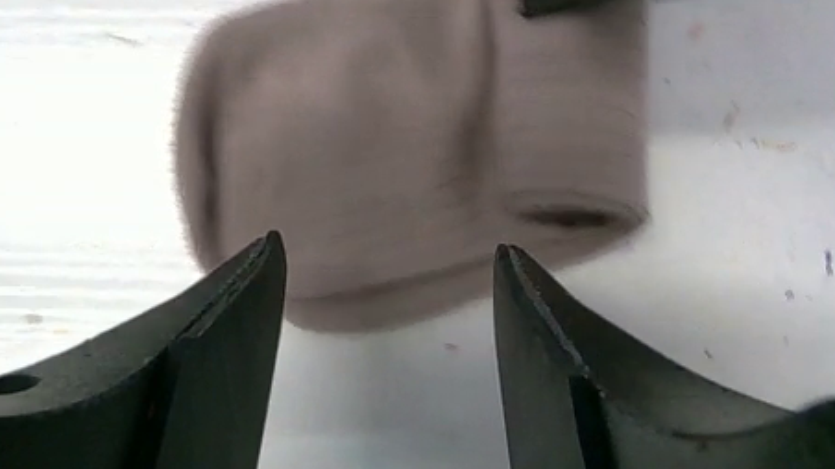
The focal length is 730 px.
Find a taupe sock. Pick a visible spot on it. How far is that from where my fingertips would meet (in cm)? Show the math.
Where the fingertips would meet: at (387, 257), depth ~ 14.9 cm
Taupe sock: at (409, 130), depth ~ 19.7 cm
Ahead = object depth - fingertip depth = 19.7 - 14.9 = 4.8 cm
Right of the fingertips ~ 0.4 cm
Down from the fingertips ~ -2.9 cm
Total distance = sqrt(ahead**2 + right**2 + down**2) = sqrt(4.8**2 + 0.4**2 + (-2.9)**2) = 5.6 cm
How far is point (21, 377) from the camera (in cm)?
7.7
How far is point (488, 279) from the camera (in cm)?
20.0
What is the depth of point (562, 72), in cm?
18.6
